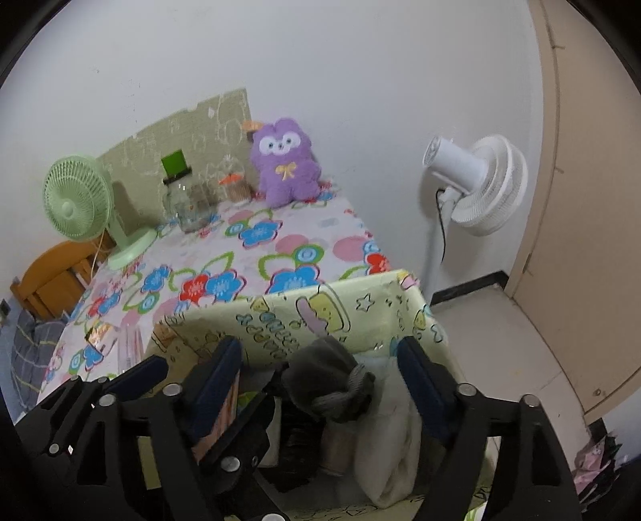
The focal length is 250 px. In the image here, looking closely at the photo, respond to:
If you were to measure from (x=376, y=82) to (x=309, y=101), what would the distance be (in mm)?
184

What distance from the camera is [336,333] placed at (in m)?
0.182

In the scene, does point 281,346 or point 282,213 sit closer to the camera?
point 281,346

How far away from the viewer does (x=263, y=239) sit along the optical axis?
41.8 centimetres

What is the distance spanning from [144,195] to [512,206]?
0.937m

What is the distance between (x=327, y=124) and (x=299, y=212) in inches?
10.76

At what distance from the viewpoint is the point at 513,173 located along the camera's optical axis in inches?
15.09

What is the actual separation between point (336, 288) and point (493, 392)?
1.014m

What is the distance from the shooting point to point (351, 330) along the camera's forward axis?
18.1 centimetres

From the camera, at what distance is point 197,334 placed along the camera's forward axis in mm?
173

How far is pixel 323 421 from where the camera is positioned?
15.8 centimetres

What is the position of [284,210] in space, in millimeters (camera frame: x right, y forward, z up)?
(-69, 489, 131)

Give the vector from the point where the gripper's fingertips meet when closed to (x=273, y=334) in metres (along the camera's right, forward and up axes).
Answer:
(-0.034, 0.049, -0.008)

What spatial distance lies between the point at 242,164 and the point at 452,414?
0.651m

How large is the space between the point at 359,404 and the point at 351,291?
2.93 inches

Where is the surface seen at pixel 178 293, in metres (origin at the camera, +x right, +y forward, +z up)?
(-0.223, 0.346, -0.030)

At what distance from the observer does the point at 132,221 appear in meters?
0.580

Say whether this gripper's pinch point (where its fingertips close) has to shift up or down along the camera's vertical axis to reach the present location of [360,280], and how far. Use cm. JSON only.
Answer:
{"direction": "up", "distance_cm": 3.3}

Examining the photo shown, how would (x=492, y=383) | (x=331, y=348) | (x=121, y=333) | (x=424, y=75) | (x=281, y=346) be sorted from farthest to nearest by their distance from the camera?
(x=492, y=383) > (x=424, y=75) > (x=121, y=333) > (x=281, y=346) > (x=331, y=348)

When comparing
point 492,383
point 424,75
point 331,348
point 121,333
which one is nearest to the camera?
point 331,348

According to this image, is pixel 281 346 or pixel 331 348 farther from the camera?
pixel 281 346

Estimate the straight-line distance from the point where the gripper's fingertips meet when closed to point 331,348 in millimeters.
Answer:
34

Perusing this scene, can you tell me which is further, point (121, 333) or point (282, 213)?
point (282, 213)

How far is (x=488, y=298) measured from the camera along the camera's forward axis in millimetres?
1068

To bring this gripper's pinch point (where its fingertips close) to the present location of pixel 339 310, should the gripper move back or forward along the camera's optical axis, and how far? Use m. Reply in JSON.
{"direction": "forward", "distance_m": 0.041}

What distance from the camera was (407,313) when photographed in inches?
5.89

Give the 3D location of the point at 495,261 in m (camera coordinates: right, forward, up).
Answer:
(0.876, 0.992, 0.064)
